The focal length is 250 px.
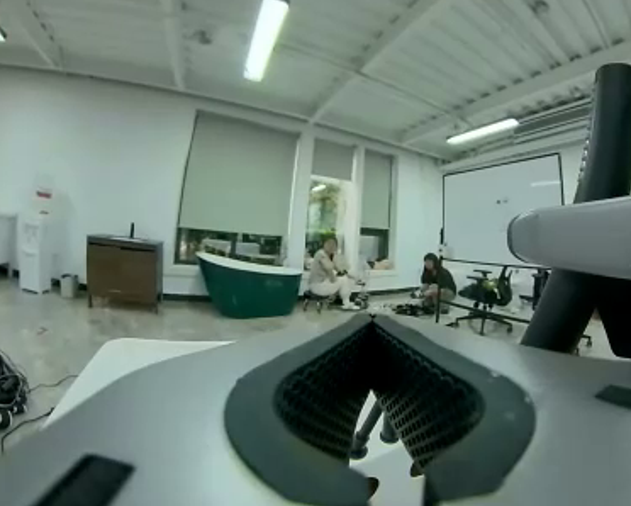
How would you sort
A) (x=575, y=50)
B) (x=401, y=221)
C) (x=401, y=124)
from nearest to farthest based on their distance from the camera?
(x=575, y=50)
(x=401, y=124)
(x=401, y=221)

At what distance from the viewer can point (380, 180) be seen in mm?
4156

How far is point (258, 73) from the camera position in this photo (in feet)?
6.758

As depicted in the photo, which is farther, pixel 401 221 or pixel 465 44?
pixel 401 221

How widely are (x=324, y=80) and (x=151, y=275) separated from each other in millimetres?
2876

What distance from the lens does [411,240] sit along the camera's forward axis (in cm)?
443.5

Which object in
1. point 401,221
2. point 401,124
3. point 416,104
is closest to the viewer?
point 416,104

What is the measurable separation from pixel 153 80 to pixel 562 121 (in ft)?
17.183

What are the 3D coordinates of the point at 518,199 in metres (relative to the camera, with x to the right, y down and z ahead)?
(1.567, -0.351, 1.576)

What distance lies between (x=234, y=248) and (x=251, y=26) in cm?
268.7

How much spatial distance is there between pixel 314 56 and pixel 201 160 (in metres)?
2.043

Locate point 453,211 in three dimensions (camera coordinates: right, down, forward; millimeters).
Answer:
(1312, -359, 2191)

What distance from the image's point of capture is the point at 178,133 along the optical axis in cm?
300.7

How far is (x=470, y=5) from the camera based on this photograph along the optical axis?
1.100m

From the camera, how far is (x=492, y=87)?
205.2 centimetres

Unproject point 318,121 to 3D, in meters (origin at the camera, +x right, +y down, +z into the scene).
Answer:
(-0.016, -1.855, 3.343)

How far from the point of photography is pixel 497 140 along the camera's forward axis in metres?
3.226

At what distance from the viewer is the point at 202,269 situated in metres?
2.825

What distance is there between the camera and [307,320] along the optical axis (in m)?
3.018

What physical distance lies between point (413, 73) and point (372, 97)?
2.381ft

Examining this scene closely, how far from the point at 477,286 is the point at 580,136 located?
97.48 inches

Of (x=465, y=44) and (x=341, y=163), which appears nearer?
(x=465, y=44)

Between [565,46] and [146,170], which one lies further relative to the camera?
[146,170]
